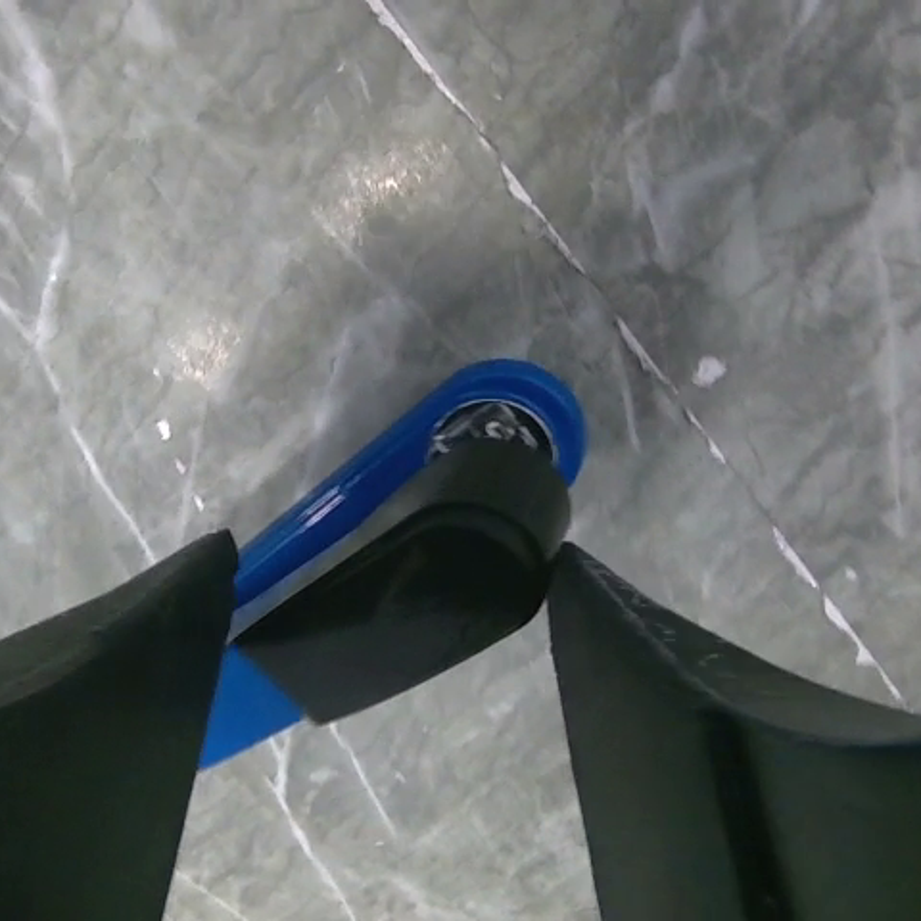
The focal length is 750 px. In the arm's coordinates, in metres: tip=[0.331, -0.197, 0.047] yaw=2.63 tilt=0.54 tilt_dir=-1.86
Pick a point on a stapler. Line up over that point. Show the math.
Stapler: pixel (386, 499)
Going straight down, the gripper lands at: (389, 554)
Gap right in the picture ≈ 0.000 m
Gap up in the picture ≈ 0.014 m
Picture right, in the arm's axes = (cos(yaw), sin(yaw)) = (cos(2.63), sin(2.63)) = (-0.872, 0.490)
Picture up, in the arm's axes = (-sin(yaw), cos(yaw)) = (-0.490, -0.872)
Move = gap right × picture right + gap up × picture up = 0.000 × (-0.872, 0.490) + 0.014 × (-0.490, -0.872) = (-0.007, -0.012) m
Target = tip + move = (0.331, -0.197) + (-0.007, -0.012) = (0.324, -0.209) m
Distance to move = √((-0.007)² + (-0.012)²) = 0.014 m
Already lined up (within 0.02 m)? 0.014 < 0.02, so yes
